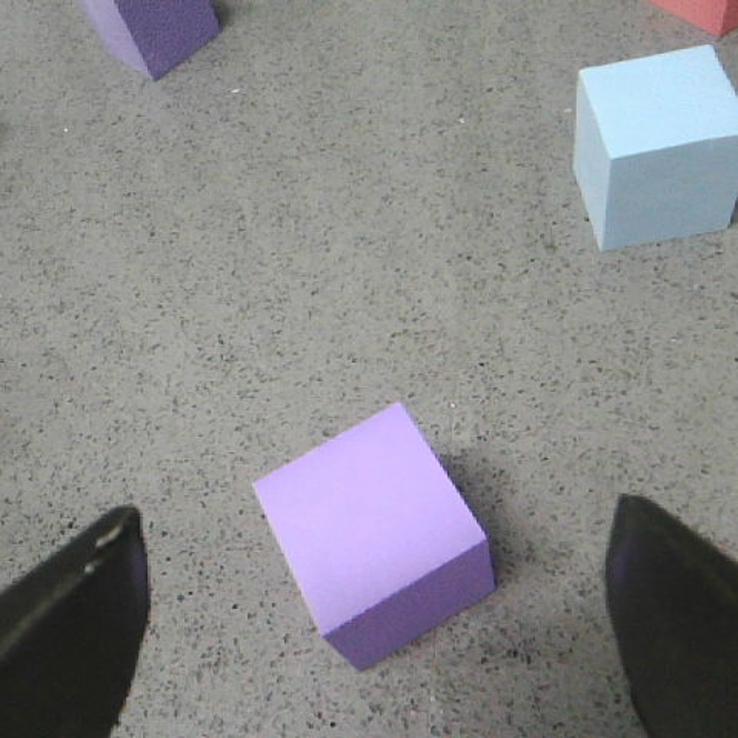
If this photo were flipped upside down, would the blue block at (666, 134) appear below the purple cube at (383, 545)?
yes
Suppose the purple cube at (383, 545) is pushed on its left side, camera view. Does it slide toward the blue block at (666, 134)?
yes
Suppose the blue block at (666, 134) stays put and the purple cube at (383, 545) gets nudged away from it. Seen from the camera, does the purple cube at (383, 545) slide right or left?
left
